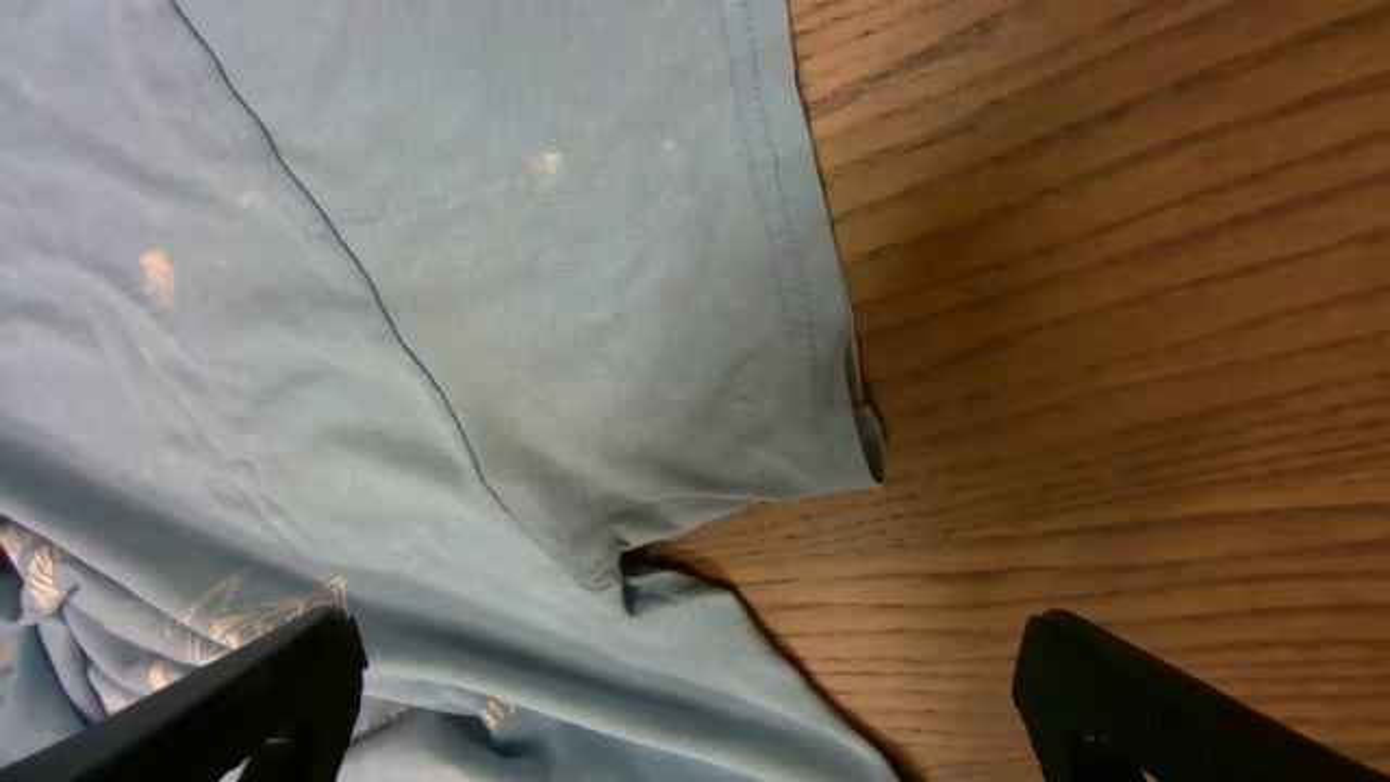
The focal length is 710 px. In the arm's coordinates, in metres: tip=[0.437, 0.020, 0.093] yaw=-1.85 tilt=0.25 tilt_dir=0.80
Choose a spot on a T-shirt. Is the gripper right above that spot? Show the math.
T-shirt: at (426, 335)
Spot straight below the gripper: (774, 409)
Offset right in the picture ≈ -0.103 m
Offset up in the picture ≈ 0.014 m
Picture right, in the arm's axes = (cos(yaw), sin(yaw)) = (cos(-1.85), sin(-1.85)) = (-0.276, -0.961)
Picture up, in the arm's axes = (-sin(yaw), cos(yaw)) = (0.961, -0.276)
Move = offset right × picture right + offset up × picture up = -0.103 × (-0.276, -0.961) + 0.014 × (0.961, -0.276) = (0.042, 0.095) m
Goal = tip + move = (0.437, 0.020) + (0.042, 0.095) = (0.479, 0.115) m
Distance to move = √(0.042² + 0.095²) = 0.104 m
Lined up (within 0.02 m)? 0.104 ≥ 0.02, so no
